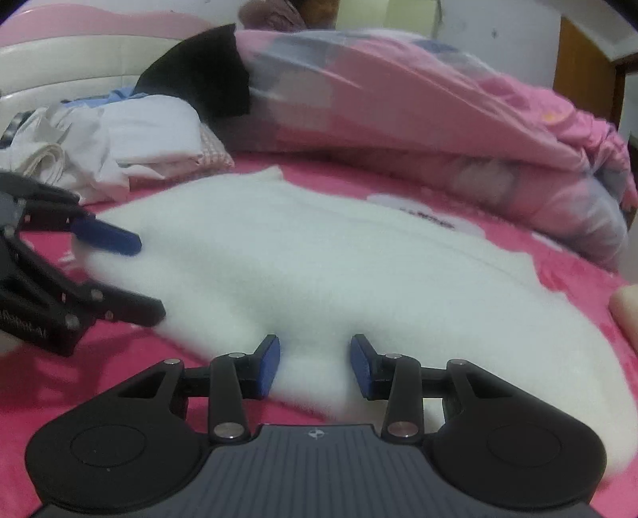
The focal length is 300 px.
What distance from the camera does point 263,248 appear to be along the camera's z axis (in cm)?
20.7

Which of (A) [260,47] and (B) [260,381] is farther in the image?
(A) [260,47]

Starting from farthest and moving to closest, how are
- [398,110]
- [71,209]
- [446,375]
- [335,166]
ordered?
[335,166]
[398,110]
[71,209]
[446,375]

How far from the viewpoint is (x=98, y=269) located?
0.573 ft

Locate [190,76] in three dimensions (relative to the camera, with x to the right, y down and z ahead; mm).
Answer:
(-256, -390, 455)

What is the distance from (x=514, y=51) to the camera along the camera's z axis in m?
1.456

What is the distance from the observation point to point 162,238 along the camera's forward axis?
20.4cm

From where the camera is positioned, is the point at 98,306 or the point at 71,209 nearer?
the point at 98,306

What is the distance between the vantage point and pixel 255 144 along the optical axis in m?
0.563

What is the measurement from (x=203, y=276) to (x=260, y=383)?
0.385 ft

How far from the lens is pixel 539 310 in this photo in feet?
0.581

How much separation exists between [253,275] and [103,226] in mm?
118

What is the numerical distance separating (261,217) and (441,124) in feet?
1.242

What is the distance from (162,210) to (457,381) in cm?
24.9

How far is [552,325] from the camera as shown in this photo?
16.3 cm

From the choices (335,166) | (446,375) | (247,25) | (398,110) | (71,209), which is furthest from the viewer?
(247,25)

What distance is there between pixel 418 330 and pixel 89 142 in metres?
0.427

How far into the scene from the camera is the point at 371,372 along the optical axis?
97mm

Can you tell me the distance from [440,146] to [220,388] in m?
0.548

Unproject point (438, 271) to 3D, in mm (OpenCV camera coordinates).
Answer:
(88, -3, 210)

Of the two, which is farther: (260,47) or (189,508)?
(260,47)

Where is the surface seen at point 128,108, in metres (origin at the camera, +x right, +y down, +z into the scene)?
(-0.324, -0.281, 0.373)

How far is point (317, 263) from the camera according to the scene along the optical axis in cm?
19.8
